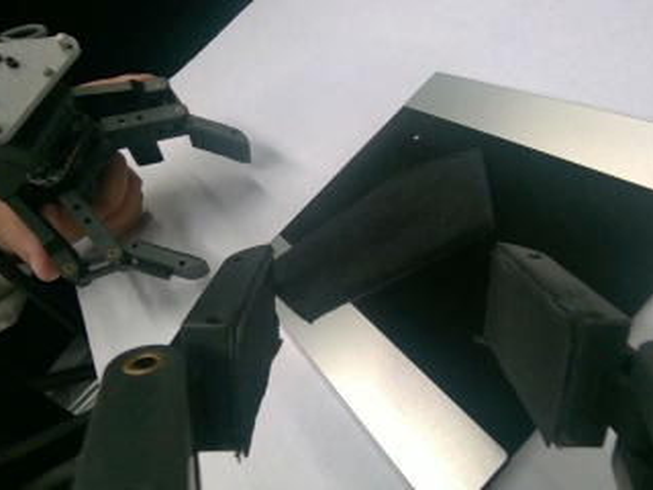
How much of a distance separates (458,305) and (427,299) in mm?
13

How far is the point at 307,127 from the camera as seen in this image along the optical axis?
0.295 meters

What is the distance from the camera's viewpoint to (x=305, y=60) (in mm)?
352

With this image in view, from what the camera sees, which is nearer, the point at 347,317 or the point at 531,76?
the point at 347,317

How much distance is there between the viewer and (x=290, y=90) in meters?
0.336

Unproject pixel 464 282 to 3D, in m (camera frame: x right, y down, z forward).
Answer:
(0.054, 0.015, 0.171)

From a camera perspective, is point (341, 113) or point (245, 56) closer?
point (341, 113)

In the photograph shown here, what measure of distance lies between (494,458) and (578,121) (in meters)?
0.141

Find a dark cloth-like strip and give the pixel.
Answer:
(392, 229)

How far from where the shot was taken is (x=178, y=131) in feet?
0.880

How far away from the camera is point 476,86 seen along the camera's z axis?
0.230 metres

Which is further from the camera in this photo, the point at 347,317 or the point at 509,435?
the point at 347,317

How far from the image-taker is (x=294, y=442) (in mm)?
173

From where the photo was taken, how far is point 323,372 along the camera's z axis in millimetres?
183

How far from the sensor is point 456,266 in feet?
0.579

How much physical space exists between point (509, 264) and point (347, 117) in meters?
0.206

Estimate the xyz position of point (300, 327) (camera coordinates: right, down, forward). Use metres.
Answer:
(-0.011, 0.038, 0.202)

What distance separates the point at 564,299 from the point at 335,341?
0.413 feet
